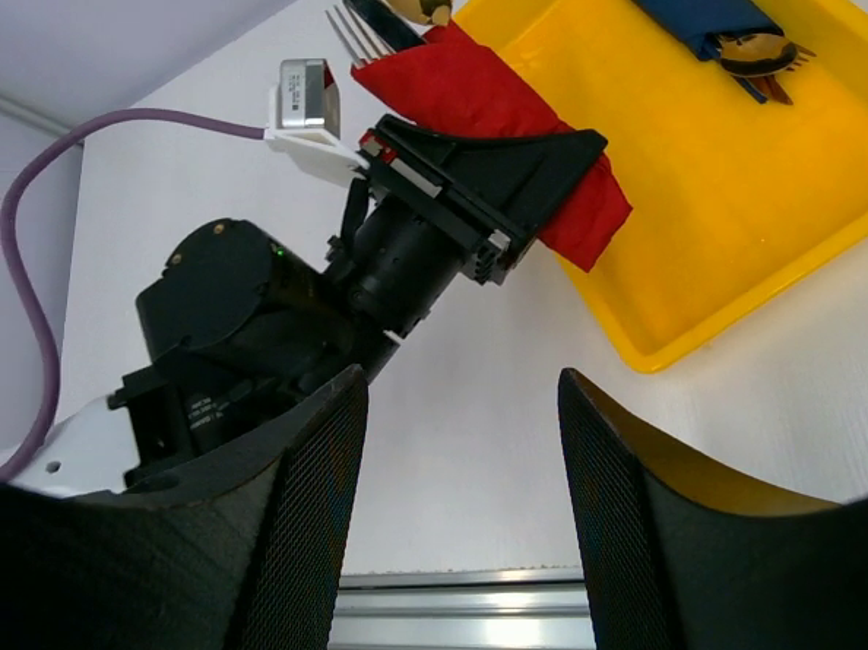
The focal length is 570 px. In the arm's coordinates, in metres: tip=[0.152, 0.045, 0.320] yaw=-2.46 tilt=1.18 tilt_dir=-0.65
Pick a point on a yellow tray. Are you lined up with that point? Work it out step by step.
Yellow tray: pixel (748, 192)
Spot straight below the gripper: (682, 431)
Error right in the image: about 0.061 m
Error up in the image: about 0.172 m
Image right, in the arm's axes = (cos(yaw), sin(yaw)) = (cos(-2.46), sin(-2.46)) = (-0.777, -0.630)
Image up, in the arm's axes = (-sin(yaw), cos(yaw)) = (0.630, -0.777)
Move = error right * image right + error up * image up = 0.061 * (-0.777, -0.630) + 0.172 * (0.630, -0.777) = (0.061, -0.172) m
New position = tip + move = (0.152, 0.045) + (0.061, -0.172) = (0.213, -0.127) m
Length of the move = sqrt(0.061^2 + (-0.172)^2) = 0.182 m
Lined up (within 0.02 m)? 0.182 >= 0.02, so no
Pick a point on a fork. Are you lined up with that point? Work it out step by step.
Fork: pixel (371, 44)
Spot straight below the gripper: (682, 431)
Error right in the image: about -0.113 m
Error up in the image: about 0.210 m
Image right, in the arm's axes = (cos(yaw), sin(yaw)) = (cos(-2.46), sin(-2.46)) = (-0.777, -0.630)
Image up, in the arm's axes = (-sin(yaw), cos(yaw)) = (0.630, -0.777)
Move = error right * image right + error up * image up = -0.113 * (-0.777, -0.630) + 0.210 * (0.630, -0.777) = (0.220, -0.092) m
New position = tip + move = (0.152, 0.045) + (0.220, -0.092) = (0.372, -0.047) m
Length of the move = sqrt(0.220^2 + (-0.092)^2) = 0.238 m
Lined up (within 0.02 m)? 0.238 >= 0.02, so no
